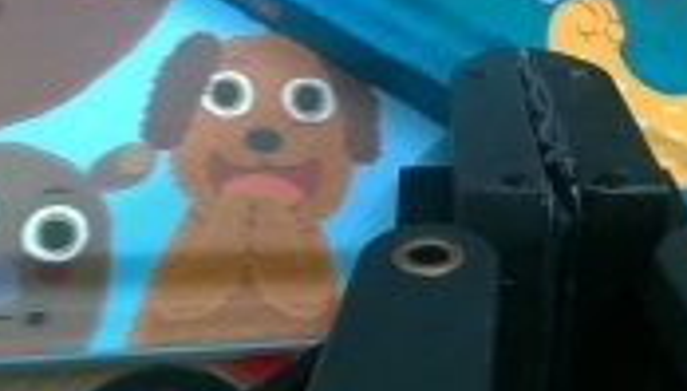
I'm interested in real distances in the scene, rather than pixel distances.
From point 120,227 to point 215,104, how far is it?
0.70 inches

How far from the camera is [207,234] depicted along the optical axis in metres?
0.101

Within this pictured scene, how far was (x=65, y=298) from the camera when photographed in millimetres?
96

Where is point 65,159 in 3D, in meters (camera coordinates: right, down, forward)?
(-0.030, -0.004, 0.099)

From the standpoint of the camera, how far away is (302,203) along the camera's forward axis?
10.4cm

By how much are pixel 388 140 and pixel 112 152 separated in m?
0.032

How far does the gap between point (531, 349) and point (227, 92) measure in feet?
0.165

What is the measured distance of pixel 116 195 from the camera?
0.099 meters

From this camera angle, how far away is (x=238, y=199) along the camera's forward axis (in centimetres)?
10.3

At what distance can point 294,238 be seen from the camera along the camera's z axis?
10.3 centimetres

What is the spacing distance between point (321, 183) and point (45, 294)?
33 mm

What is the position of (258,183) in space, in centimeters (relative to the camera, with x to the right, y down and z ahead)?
(-1.0, -0.2, 10.4)

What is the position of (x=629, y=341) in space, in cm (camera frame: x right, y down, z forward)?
(2.5, 1.3, 7.5)

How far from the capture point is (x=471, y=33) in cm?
9.8

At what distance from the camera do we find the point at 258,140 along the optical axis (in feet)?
0.344

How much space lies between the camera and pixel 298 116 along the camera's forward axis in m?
0.107
